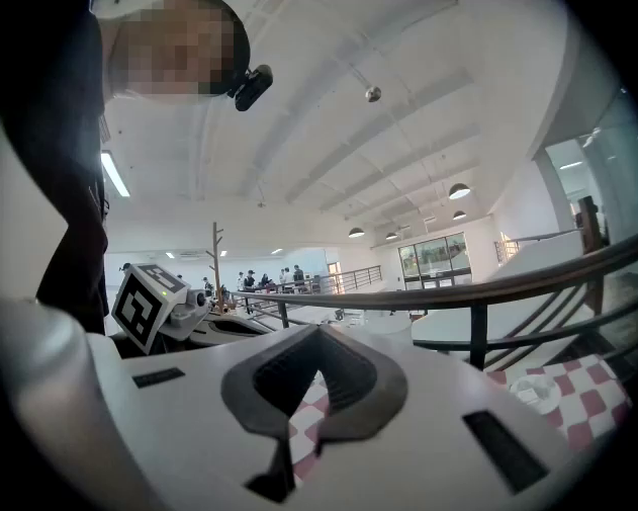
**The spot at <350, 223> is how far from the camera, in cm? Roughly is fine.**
approx. 592 centimetres

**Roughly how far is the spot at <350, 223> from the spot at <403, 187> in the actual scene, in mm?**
approx. 2442 millimetres

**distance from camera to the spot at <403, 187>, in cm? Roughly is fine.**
approx. 400 centimetres

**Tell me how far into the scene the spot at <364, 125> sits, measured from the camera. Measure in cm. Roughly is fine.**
approx. 223 centimetres

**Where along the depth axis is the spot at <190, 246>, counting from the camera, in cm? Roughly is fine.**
approx. 323 centimetres

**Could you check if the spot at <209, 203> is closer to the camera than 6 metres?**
yes

